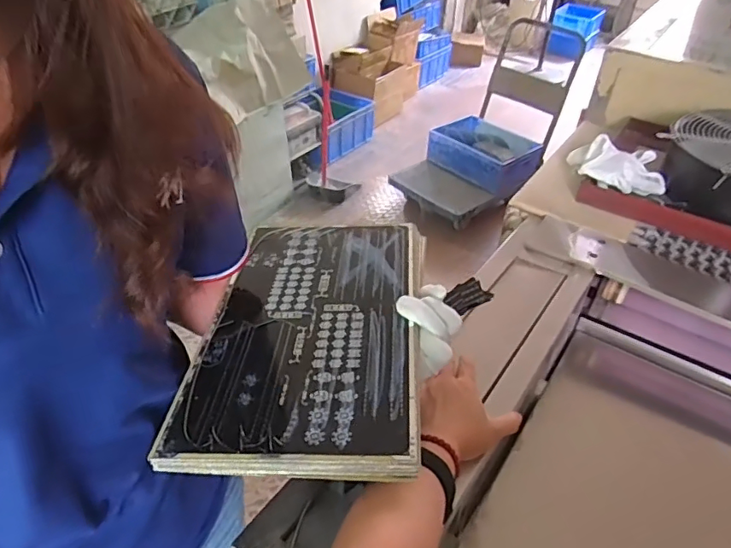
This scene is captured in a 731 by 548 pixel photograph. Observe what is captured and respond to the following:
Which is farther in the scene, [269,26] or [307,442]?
[269,26]

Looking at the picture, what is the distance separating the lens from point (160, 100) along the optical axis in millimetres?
303

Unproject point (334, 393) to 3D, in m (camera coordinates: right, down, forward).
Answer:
(-0.025, 0.097, 0.437)

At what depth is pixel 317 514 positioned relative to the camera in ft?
1.584

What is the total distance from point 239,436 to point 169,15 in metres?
2.530

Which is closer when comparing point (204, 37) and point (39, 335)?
point (39, 335)

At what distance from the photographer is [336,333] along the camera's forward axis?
19.54 inches

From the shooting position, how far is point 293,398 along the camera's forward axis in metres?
0.437

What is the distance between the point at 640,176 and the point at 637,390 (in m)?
0.380

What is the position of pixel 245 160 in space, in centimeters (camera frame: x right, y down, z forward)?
(-58.2, -54.9, 259.2)

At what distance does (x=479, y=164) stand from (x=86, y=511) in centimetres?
256.2

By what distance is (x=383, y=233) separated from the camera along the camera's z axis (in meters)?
0.641

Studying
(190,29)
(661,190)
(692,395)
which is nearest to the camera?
(692,395)

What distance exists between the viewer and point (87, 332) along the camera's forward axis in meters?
0.334

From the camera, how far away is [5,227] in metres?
0.306

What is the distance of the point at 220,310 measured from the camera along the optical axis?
54.1cm

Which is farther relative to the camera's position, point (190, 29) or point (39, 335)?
point (190, 29)

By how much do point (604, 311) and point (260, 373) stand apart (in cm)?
60.6

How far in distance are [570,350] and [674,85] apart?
2.054 feet

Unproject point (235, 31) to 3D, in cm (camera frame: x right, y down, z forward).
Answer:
(-56.5, -105.4, 231.8)

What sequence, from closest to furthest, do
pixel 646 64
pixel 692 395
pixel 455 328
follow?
1. pixel 455 328
2. pixel 692 395
3. pixel 646 64

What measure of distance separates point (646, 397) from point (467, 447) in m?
0.493

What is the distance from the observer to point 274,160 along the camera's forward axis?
8.636 ft
